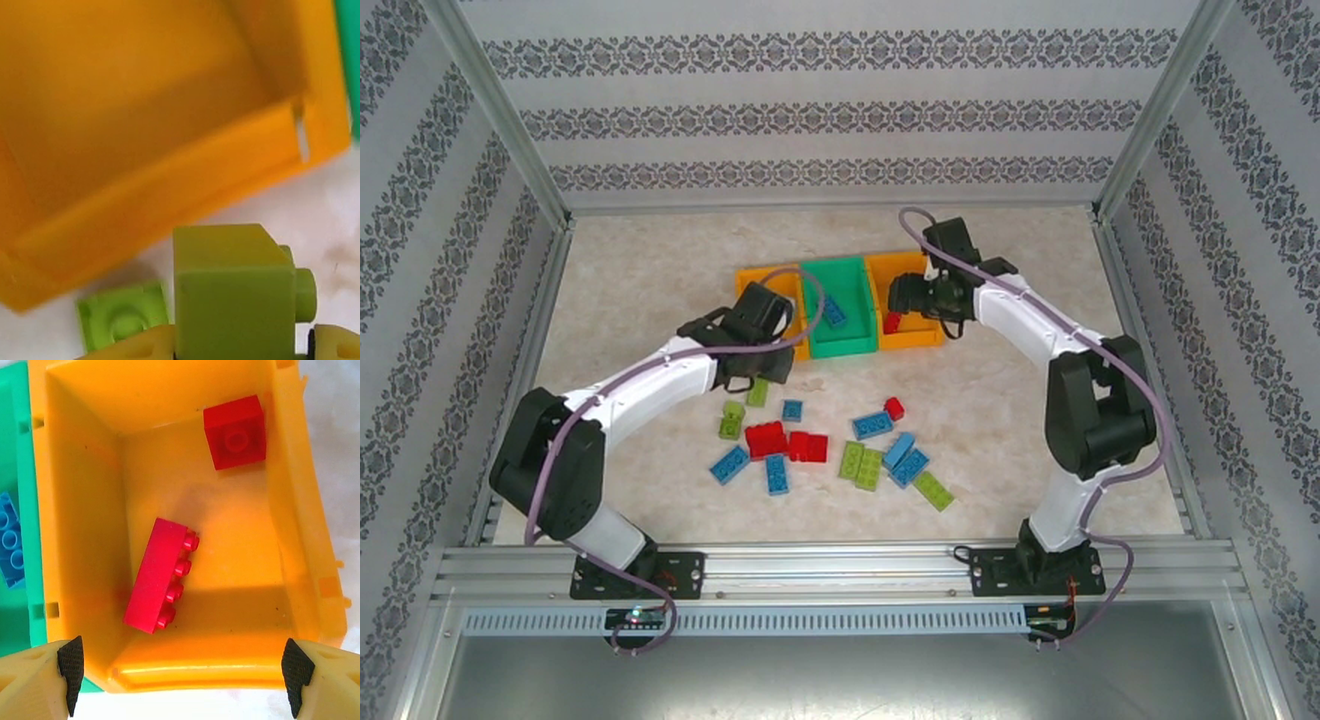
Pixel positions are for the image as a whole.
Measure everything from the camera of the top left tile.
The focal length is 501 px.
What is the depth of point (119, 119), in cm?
18.9
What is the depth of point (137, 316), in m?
0.178
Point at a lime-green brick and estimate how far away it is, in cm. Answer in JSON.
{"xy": [235, 334], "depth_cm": 7.8}
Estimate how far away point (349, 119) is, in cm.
15.6
